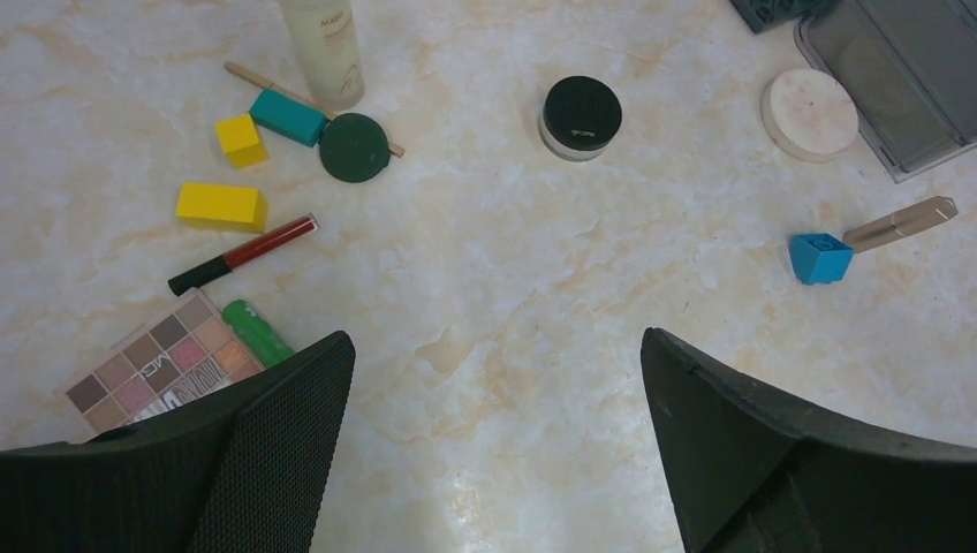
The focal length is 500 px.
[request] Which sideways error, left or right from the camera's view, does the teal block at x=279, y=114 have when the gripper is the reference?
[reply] left
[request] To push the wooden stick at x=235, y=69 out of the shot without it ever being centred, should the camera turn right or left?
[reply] right
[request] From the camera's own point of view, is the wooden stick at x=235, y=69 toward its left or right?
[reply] left
